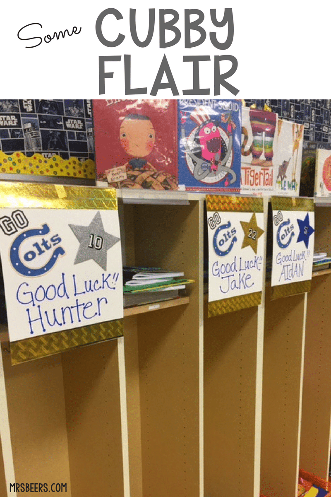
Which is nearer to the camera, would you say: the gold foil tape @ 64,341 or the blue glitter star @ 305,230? gold foil tape
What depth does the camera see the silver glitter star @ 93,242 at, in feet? 3.5
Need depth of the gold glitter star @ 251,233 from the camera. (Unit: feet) 4.6
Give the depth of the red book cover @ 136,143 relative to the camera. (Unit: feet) 4.0
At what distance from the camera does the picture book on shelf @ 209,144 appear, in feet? 4.2
